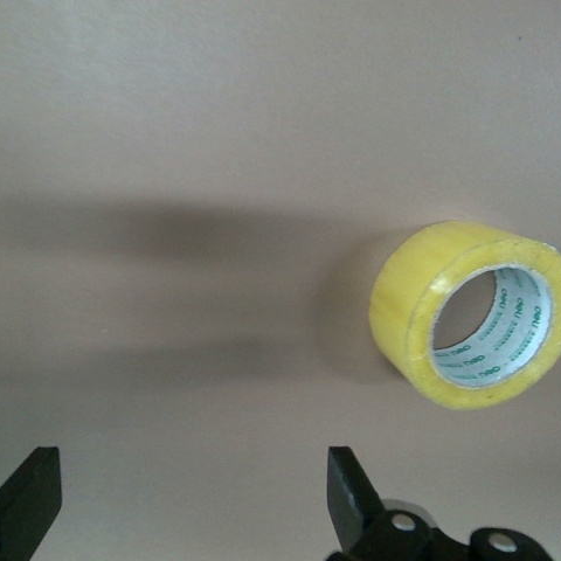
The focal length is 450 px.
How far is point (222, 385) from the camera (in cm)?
30.1
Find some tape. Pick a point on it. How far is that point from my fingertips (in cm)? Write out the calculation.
Where the fingertips would meet: at (194, 456), depth ≈ 16.4 cm
Tape: at (483, 371), depth ≈ 29.0 cm
Ahead = object depth - fingertip depth = 29.0 - 16.4 = 12.6 cm
Right of the fingertips ≈ 17.8 cm
Down from the fingertips ≈ -0.7 cm
Distance = √(ahead² + right² + down²) = √(12.6² + 17.8² + (-0.7)²) = 21.8 cm
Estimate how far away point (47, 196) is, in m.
0.25
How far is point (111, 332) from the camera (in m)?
0.28
